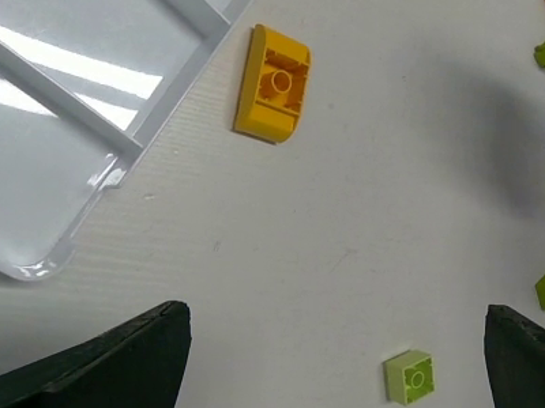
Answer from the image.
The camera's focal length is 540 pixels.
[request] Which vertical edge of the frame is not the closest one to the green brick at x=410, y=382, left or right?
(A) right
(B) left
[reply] B
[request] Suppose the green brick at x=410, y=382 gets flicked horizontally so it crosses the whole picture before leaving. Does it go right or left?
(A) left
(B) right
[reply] A
